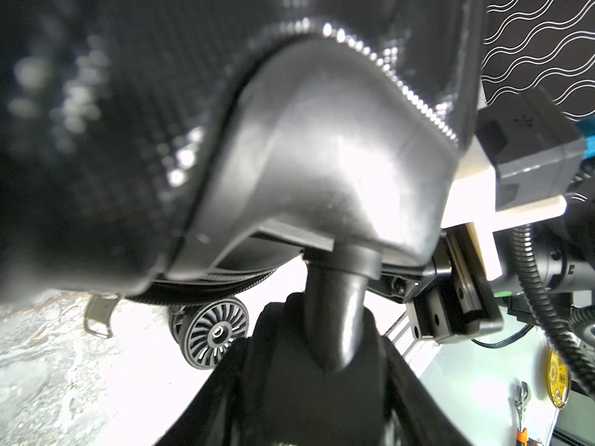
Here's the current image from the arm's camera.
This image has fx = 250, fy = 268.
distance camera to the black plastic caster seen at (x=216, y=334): 8.9 in
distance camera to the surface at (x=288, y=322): 2.8 in
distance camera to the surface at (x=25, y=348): 7.0 in
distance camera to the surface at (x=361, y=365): 2.5 in
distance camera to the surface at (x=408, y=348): 14.2 in
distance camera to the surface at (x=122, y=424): 7.9 in
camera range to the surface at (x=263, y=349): 2.9 in
